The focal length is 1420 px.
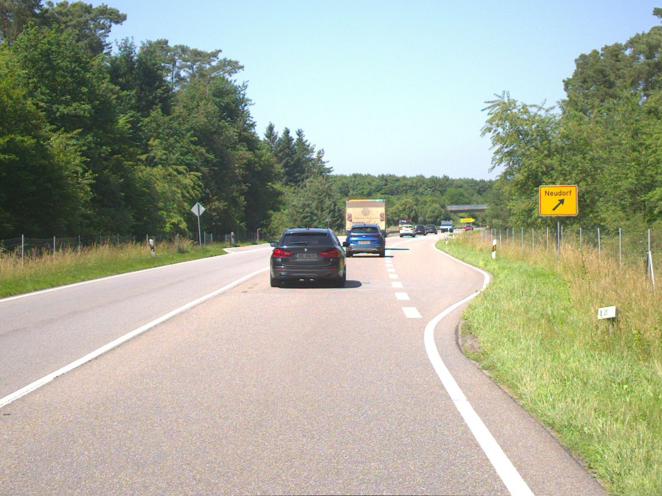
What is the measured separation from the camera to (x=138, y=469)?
8820mm

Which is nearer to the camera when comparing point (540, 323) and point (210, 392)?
point (210, 392)

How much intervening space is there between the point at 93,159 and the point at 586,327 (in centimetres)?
4936

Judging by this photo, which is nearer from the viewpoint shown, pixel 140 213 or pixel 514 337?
pixel 514 337

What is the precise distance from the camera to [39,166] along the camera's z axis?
6013 cm

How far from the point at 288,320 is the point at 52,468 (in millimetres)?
13644

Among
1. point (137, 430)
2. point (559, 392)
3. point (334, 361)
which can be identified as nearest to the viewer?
point (137, 430)

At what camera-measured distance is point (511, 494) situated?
8095 mm

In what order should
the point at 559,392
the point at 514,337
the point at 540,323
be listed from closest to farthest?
the point at 559,392 < the point at 514,337 < the point at 540,323

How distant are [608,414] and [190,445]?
3.31 meters

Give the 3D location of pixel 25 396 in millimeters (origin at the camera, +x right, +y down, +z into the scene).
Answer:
(-2681, 1294, 12474)

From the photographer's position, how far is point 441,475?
872 cm

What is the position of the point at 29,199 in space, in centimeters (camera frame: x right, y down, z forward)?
(-1244, -201, 5860)

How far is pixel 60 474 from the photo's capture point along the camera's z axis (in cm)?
864

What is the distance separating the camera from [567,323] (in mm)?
20596

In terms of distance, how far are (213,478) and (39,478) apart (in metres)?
1.05

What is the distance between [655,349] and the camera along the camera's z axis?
50.2 feet

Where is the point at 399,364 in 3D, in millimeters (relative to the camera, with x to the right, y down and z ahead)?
(750, 1277, 15663)

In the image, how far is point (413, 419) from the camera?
37.1 ft

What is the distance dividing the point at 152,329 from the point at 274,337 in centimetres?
220

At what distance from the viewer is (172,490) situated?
8300mm

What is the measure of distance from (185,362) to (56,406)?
395cm

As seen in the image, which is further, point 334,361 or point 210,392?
point 334,361
